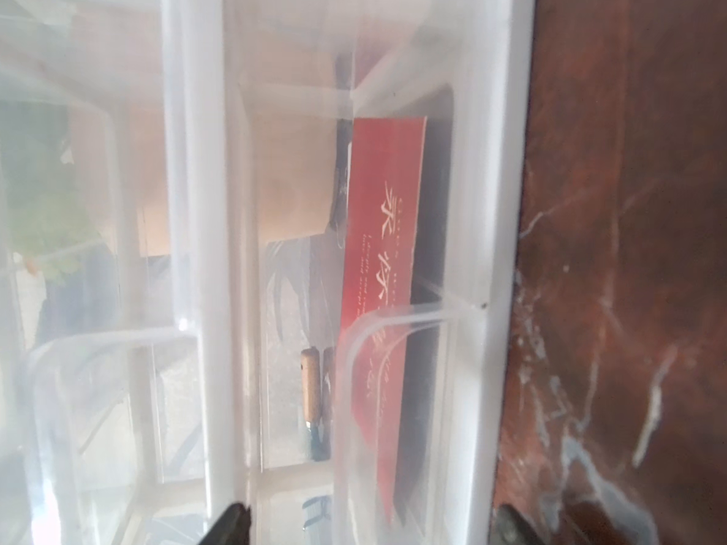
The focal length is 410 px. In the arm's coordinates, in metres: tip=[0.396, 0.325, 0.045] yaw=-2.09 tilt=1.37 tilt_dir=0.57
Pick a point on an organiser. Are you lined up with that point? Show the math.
Organiser: at (234, 334)
Where the gripper would land if it went straight down: (513, 503)
Error right in the image ≈ -0.002 m
Error up in the image ≈ 0.040 m
Image right, in the arm's axes = (cos(yaw), sin(yaw)) = (cos(-2.09), sin(-2.09)) = (-0.496, -0.868)
Image up, in the arm's axes = (-sin(yaw), cos(yaw)) = (0.868, -0.496)
Move = error right × image right + error up × image up = -0.002 × (-0.496, -0.868) + 0.040 × (0.868, -0.496) = (0.036, -0.018) m
Target = tip + move = (0.396, 0.325) + (0.036, -0.018) = (0.432, 0.307) m
Length of the move = √(0.036² + (-0.018)²) = 0.040 m
Lined up (within 0.02 m)? 0.040 ≥ 0.02, so no
